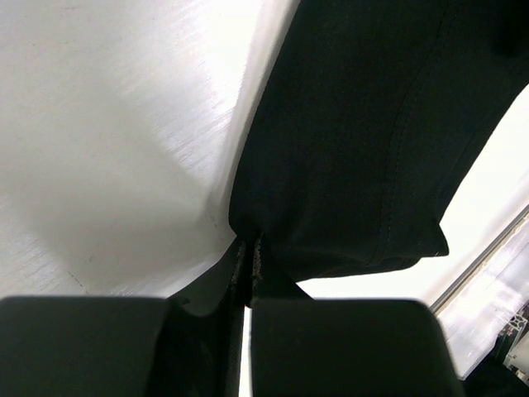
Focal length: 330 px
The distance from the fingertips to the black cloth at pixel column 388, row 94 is 9 centimeters.
